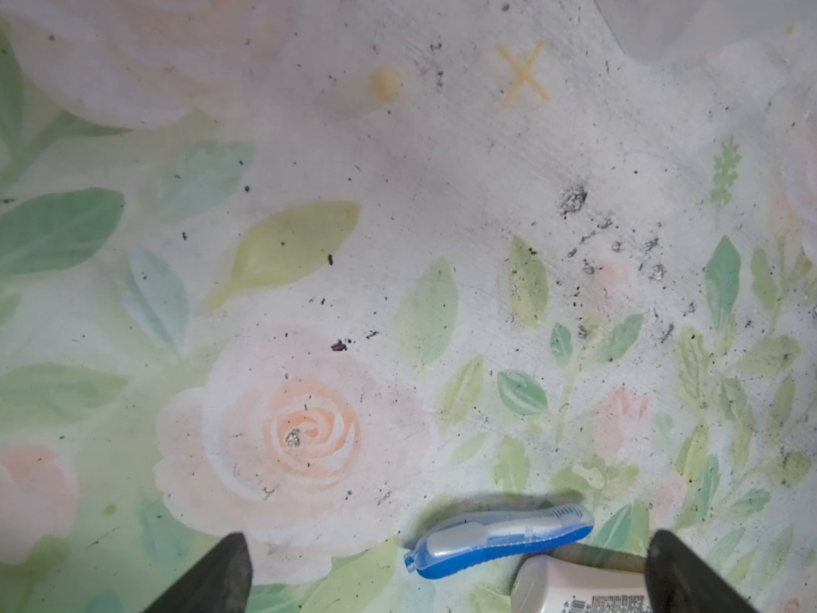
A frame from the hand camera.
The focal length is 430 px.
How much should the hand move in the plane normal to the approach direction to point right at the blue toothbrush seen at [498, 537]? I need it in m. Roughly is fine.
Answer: Right: 0.02 metres, then down: 0.11 metres.
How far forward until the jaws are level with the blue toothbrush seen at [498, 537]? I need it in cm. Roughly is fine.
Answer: 9 centimetres.
